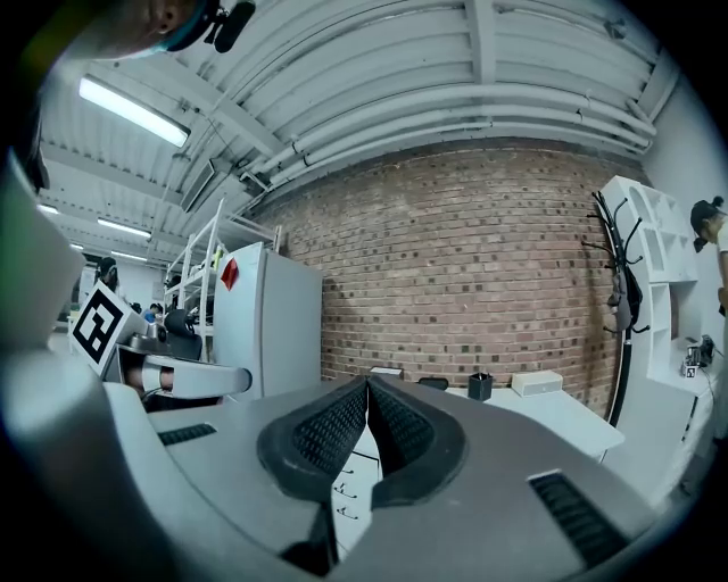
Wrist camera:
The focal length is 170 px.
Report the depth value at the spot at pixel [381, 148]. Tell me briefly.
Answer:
49.2 inches, roughly.
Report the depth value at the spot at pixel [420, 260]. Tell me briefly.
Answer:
41.6 inches, roughly.
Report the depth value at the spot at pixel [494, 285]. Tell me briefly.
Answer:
34.3 inches, roughly.
